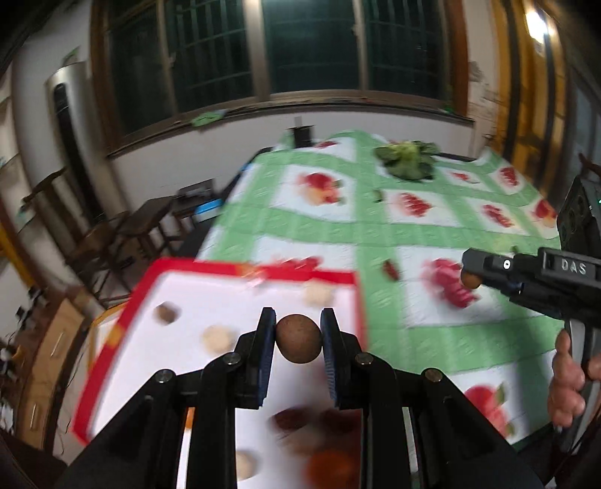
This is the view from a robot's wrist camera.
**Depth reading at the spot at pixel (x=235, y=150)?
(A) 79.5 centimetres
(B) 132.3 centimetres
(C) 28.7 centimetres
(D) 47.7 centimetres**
B

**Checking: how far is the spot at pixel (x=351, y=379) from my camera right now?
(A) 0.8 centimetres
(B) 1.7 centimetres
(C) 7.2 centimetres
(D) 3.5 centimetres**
C

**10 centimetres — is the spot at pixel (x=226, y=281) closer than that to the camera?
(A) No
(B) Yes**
A

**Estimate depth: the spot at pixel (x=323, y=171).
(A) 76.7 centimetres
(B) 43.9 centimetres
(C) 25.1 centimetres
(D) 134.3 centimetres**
B

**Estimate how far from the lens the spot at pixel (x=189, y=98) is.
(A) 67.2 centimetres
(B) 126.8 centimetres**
B

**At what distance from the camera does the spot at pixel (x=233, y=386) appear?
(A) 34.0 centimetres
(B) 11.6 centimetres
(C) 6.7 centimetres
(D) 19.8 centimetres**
C

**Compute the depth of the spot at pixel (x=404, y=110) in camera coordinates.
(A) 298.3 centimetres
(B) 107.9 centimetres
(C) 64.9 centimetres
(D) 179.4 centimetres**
B

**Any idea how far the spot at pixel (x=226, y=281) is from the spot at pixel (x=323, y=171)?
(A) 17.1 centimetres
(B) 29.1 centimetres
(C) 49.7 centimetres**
B

